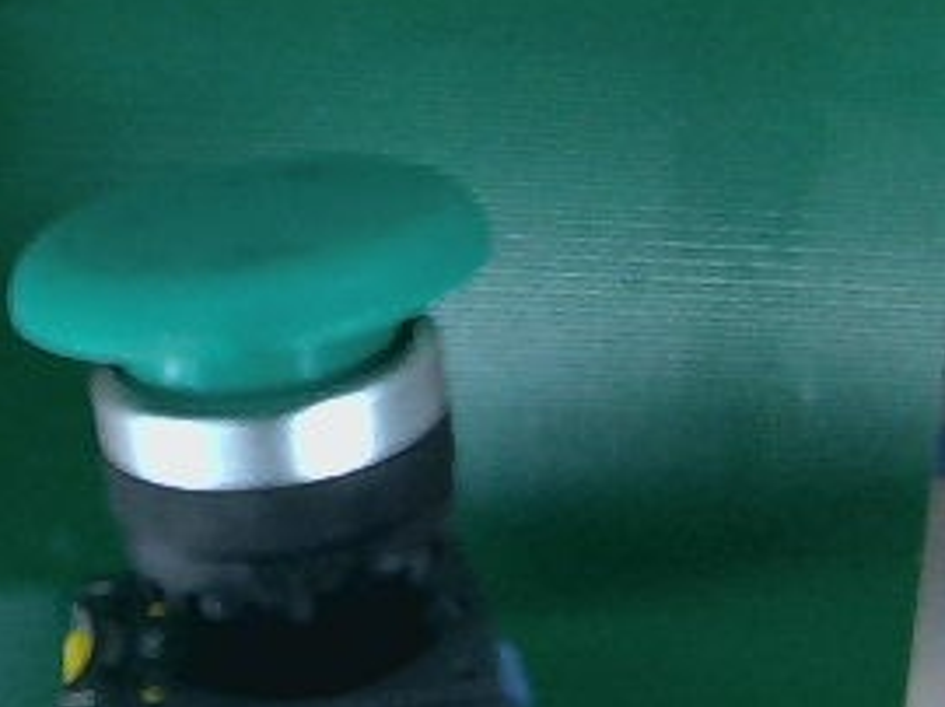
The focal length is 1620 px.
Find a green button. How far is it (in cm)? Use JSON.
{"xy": [264, 274], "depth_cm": 14.2}
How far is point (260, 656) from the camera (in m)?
0.14
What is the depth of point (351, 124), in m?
0.20
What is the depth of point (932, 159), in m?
0.21
